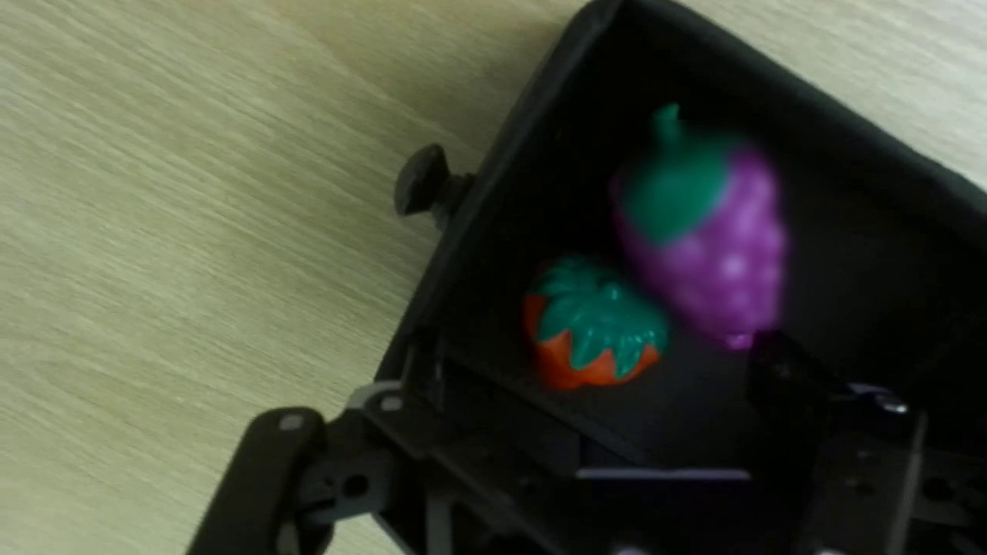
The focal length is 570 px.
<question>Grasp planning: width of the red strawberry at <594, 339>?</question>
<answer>1.5 in</answer>
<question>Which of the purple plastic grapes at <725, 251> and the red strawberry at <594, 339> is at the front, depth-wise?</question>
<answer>the purple plastic grapes</answer>
